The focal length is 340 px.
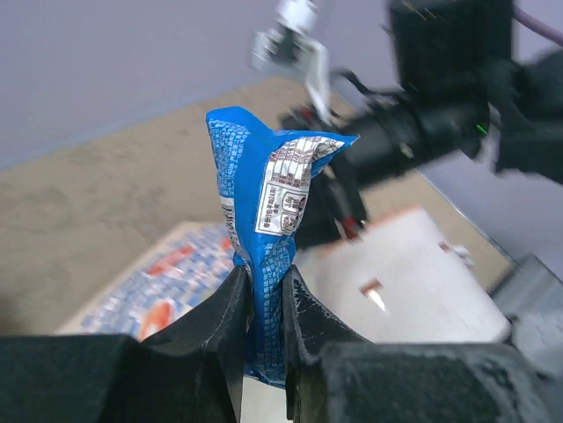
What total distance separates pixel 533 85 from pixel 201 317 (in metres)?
0.241

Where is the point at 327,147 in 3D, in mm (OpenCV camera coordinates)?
(15, -24, 123)

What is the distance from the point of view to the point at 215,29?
69.9cm

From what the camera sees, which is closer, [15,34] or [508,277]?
[15,34]

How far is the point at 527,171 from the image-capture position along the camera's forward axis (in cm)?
21.8

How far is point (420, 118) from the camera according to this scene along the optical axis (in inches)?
9.17

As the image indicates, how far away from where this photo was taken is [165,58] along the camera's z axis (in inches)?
26.67

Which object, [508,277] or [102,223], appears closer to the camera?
[102,223]

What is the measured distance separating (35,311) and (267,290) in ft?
1.788

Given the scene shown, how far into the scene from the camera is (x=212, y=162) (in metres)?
0.707

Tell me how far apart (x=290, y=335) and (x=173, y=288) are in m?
0.240

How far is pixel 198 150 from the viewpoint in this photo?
0.717 m

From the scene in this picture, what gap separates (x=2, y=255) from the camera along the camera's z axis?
538 millimetres

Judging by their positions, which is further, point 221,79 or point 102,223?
point 221,79

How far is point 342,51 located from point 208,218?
56.5 cm

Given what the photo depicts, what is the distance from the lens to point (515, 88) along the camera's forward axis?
8.22 inches

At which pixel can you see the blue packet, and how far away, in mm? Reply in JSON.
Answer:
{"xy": [268, 203], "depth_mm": 118}

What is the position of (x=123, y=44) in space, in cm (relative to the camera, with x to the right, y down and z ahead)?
(-29.1, -30.4, 60.7)
